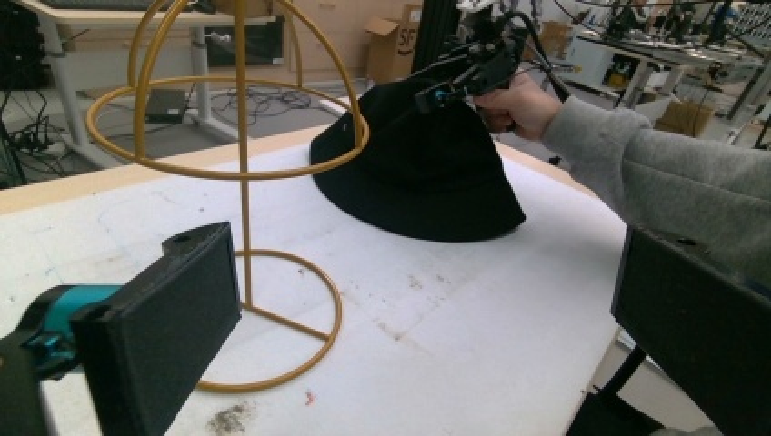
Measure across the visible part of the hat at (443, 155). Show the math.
Real span ≈ 18.4 cm
Endpoints: (396, 233), (472, 109)
Span in pixels = sqrt((472 - 396)^2 + (233 - 109)^2) = 145 px
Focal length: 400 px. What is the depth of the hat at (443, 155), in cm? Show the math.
Distance from the camera = focal length * real span / span in pixels = 400 * 18.4 / 145 = 50.8 cm
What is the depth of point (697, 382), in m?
0.072
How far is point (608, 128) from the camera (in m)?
0.441
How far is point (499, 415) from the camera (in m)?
0.294
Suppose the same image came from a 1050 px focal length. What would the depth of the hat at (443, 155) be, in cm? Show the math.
Distance from the camera = focal length * real span / span in pixels = 1050 * 18.4 / 145 = 133.2 cm
